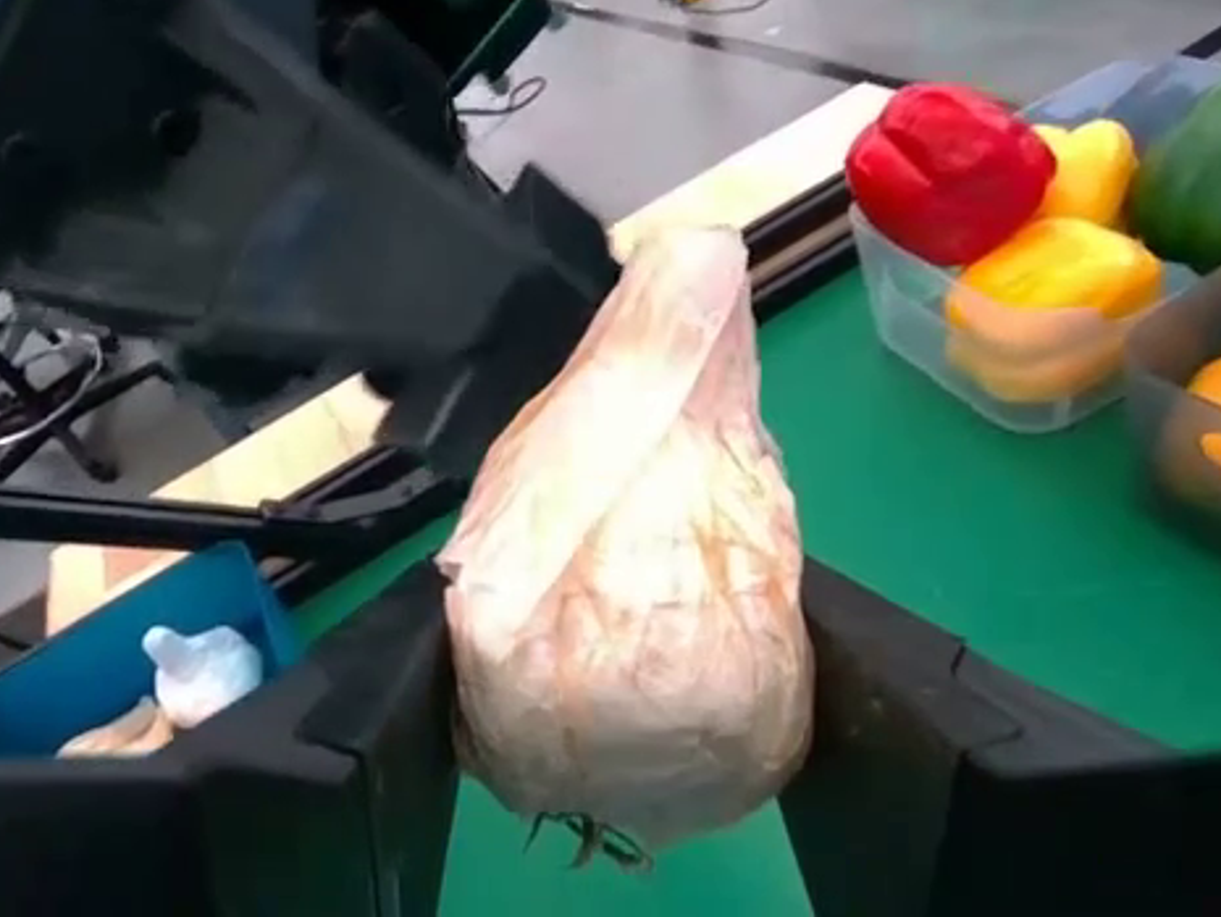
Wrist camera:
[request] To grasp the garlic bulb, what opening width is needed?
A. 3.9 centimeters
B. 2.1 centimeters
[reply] A.
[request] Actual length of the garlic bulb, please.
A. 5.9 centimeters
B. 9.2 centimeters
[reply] A.
